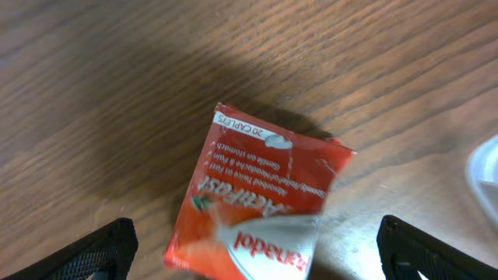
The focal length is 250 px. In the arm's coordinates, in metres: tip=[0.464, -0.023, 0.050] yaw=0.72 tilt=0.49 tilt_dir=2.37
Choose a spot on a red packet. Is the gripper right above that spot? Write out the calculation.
Red packet: pixel (268, 168)
Spot straight below the gripper: (250, 215)
Gap right in the image ≈ 0.008 m
Gap up in the image ≈ 0.022 m
Image right, in the arm's axes = (cos(yaw), sin(yaw)) = (cos(0.72), sin(0.72)) = (0.752, 0.659)
Image up, in the arm's axes = (-sin(yaw), cos(yaw)) = (-0.659, 0.752)
Move = gap right × image right + gap up × image up = 0.008 × (0.752, 0.659) + 0.022 × (-0.659, 0.752) = (-0.008, 0.022) m
Goal = tip + move = (0.464, -0.023) + (-0.008, 0.022) = (0.456, -0.001) m
Distance to move = √((-0.008)² + 0.022²) = 0.023 m
Lined up (within 0.02 m)? 0.023 ≥ 0.02, so no
